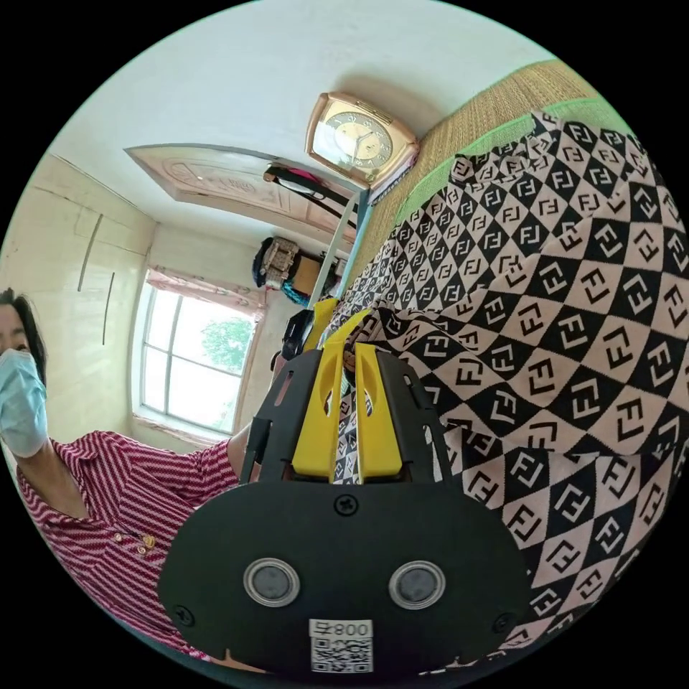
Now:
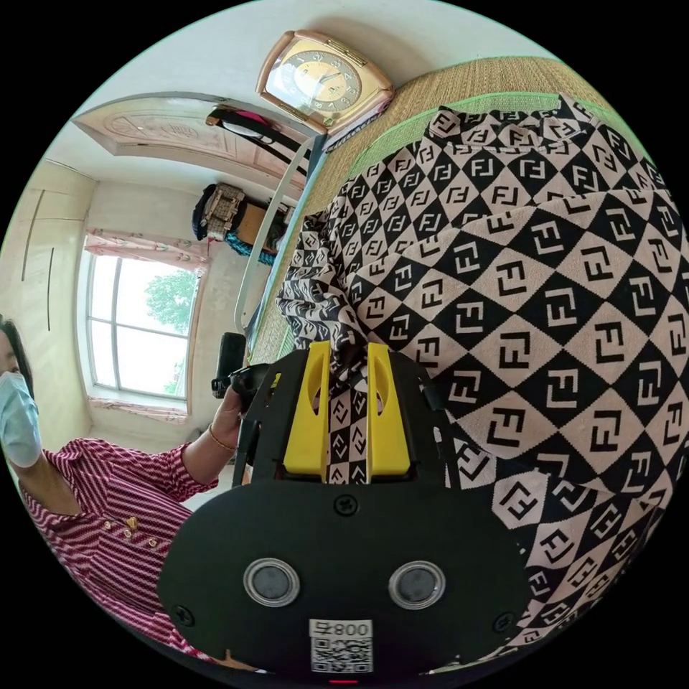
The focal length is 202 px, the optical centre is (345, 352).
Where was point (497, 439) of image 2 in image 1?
[539, 388]
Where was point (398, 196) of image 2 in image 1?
[437, 233]
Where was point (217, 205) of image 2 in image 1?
[274, 256]
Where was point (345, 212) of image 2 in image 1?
[396, 252]
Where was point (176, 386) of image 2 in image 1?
[223, 423]
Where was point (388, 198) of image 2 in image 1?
[429, 236]
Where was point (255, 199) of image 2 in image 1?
[309, 253]
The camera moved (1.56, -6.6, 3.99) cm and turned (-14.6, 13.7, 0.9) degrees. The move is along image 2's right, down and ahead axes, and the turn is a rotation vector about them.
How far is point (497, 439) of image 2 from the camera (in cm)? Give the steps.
Match in image 1: (539, 388)
Lens distortion: too large to triangulate
Depth by eye ~ 10.6 cm
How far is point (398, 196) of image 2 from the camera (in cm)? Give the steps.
Match in image 1: (437, 233)
Lens distortion: too large to triangulate
Depth by eye ~ 21.7 cm
